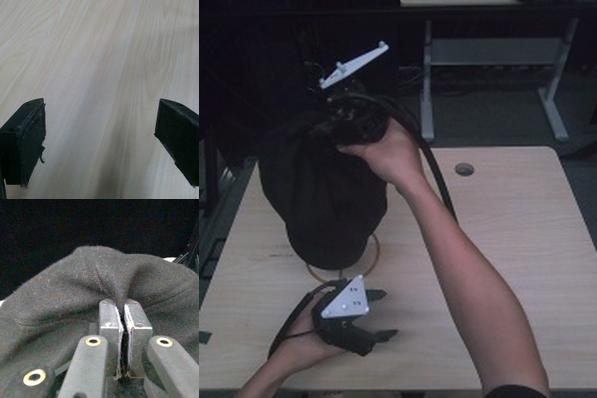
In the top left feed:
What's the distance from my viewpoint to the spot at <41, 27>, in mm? 270 mm
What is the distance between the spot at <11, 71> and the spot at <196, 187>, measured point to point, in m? 0.225 m
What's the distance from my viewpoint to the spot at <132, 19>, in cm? 27.4 cm
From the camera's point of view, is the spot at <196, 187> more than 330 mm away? No
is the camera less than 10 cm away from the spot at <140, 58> No
